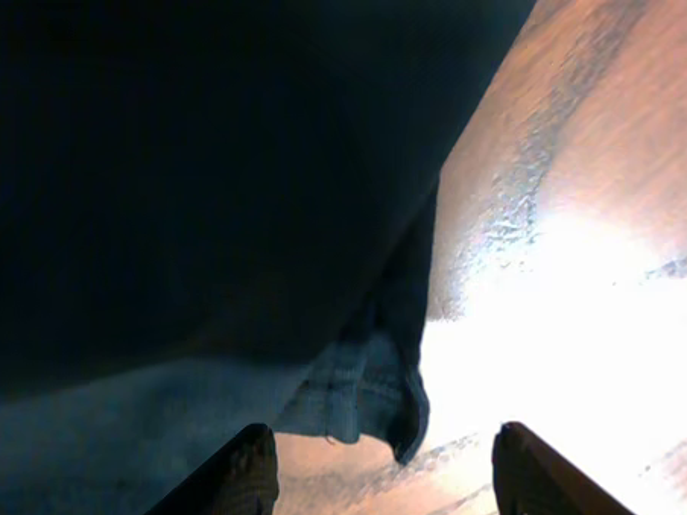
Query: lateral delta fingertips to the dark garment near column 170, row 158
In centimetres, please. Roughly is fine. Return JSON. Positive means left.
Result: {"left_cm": 5}
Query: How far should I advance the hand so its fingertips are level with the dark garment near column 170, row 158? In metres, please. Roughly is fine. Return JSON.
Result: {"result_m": 0.04}
